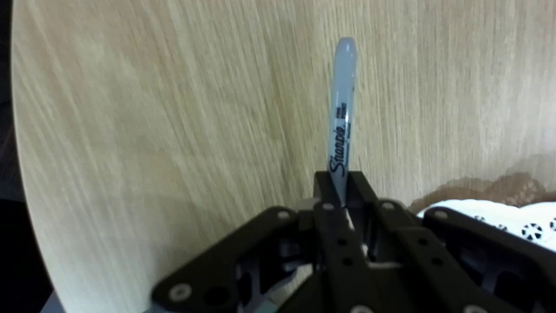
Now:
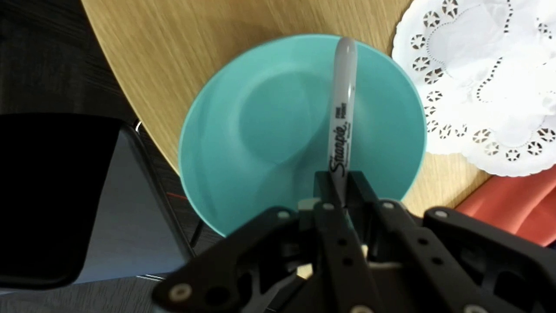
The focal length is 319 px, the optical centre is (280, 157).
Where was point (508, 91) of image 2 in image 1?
out of view
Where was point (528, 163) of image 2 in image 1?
out of view
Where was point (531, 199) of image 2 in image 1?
out of view
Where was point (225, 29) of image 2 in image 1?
[165, 254]
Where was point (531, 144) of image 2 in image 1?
out of view
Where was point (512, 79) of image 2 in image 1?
out of view
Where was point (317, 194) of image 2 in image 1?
on the gripper
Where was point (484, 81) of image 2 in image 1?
out of view
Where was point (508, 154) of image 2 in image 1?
out of view
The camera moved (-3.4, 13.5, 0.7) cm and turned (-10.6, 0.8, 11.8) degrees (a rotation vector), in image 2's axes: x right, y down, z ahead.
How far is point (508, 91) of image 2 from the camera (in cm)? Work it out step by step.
Same point in image 1: out of view, so can't triangulate
Depth ≈ 26.5 cm
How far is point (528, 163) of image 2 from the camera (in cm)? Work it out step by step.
Same point in image 1: out of view, so can't triangulate
Depth ≈ 28.9 cm
